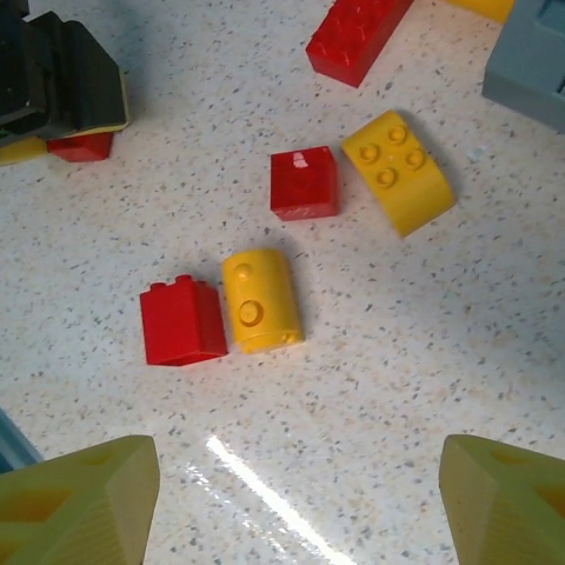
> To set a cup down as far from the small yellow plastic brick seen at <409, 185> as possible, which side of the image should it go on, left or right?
left
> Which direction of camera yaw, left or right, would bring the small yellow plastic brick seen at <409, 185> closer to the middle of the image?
right
